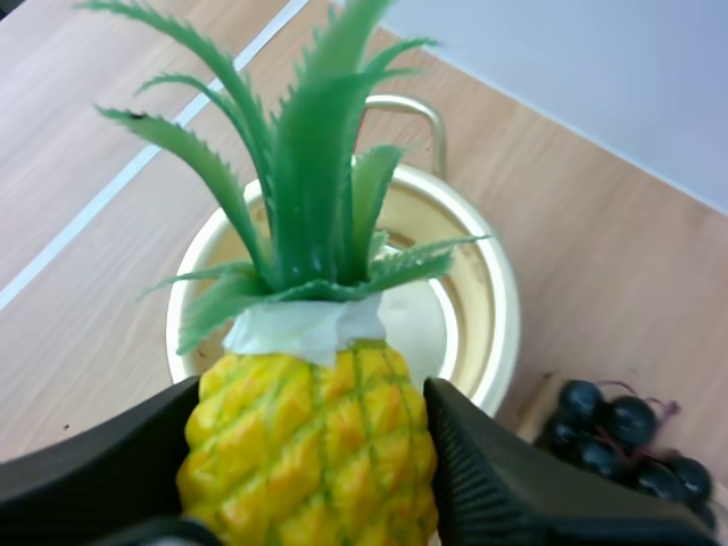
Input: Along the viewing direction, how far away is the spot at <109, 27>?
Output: Approx. 14.9 inches
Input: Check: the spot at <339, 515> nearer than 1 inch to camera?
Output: Nope
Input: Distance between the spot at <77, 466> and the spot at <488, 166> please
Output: Approx. 11.1 inches
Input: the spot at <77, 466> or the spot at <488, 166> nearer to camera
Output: The spot at <77, 466>
